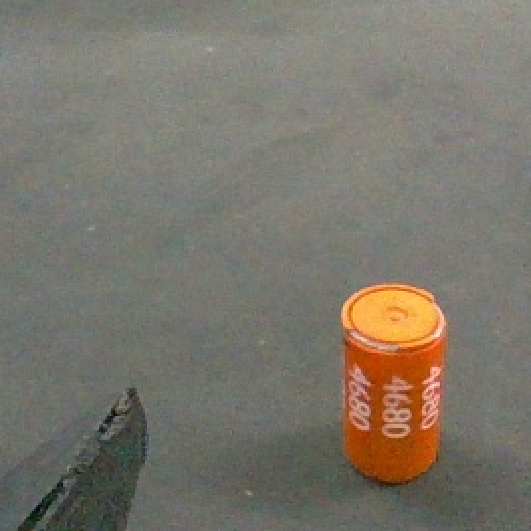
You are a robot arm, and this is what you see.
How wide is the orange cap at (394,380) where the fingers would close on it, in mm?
42 mm

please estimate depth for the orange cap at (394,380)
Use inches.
13.2 in

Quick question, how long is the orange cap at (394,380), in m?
0.091 m

